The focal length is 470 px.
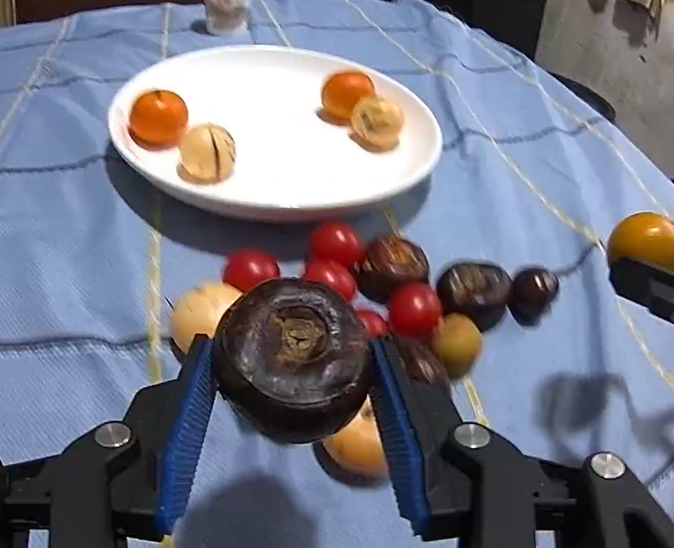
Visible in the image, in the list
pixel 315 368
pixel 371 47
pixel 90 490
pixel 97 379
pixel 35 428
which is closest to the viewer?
pixel 90 490

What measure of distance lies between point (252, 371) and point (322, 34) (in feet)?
1.94

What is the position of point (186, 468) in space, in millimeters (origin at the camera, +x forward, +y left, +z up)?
(81, 28, -38)

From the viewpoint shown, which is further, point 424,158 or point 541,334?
point 424,158

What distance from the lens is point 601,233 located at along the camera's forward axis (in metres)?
0.34

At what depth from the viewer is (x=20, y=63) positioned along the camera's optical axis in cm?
43.4

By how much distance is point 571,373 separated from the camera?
248 mm

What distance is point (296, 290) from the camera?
0.394ft

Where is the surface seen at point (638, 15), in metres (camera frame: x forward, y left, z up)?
(1.193, -1.094, 0.859)

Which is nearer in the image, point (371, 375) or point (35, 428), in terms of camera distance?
point (371, 375)

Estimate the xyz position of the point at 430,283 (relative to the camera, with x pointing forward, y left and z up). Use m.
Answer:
(0.273, -0.055, -0.006)

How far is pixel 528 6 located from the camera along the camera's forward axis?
4.881 ft

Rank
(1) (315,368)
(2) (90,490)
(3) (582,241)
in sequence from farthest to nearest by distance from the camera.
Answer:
(3) (582,241), (1) (315,368), (2) (90,490)

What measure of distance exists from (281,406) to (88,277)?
19.4 cm

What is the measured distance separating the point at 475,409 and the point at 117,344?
18.6 cm

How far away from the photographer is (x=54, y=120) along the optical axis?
0.35 meters

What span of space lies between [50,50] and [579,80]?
70.82 inches

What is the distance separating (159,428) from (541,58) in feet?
6.82

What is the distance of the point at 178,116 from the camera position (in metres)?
0.31

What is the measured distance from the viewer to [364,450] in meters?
0.18

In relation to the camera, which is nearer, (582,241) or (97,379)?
(97,379)

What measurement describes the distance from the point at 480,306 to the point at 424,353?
0.07m

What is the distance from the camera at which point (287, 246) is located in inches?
11.28
